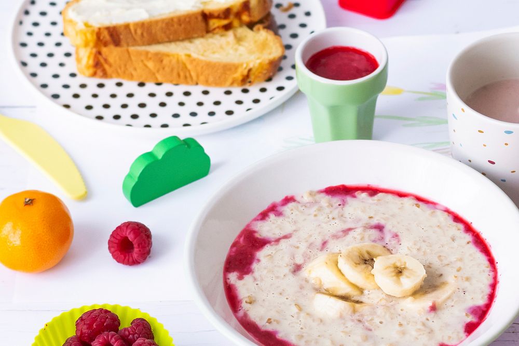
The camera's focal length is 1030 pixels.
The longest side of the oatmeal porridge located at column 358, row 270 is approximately 5.2 inches.
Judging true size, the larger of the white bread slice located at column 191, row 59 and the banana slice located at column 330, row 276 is the white bread slice.
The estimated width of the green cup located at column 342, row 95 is 1.9 inches.
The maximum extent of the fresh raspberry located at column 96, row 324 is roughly 0.8 inches.
